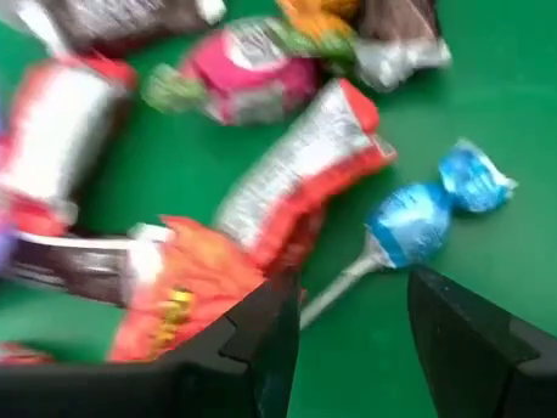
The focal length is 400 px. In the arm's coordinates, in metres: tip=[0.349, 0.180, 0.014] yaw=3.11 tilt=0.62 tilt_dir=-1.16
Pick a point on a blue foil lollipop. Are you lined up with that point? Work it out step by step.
Blue foil lollipop: pixel (411, 225)
Spot straight below the gripper: (364, 288)
Error right in the image: about 0.015 m
Error up in the image: about 0.016 m
Image right, in the arm's axes = (cos(yaw), sin(yaw)) = (cos(3.11), sin(3.11)) = (-1.000, 0.032)
Image up, in the arm's axes = (-sin(yaw), cos(yaw)) = (-0.032, -1.000)
Move = error right * image right + error up * image up = 0.015 * (-1.000, 0.032) + 0.016 * (-0.032, -1.000) = (-0.016, -0.016) m
New position = tip + move = (0.349, 0.180) + (-0.016, -0.016) = (0.333, 0.164) m
Length of the move = sqrt((-0.016)^2 + (-0.016)^2) = 0.023 m
Lined up (within 0.02 m)? 0.023 >= 0.02, so no
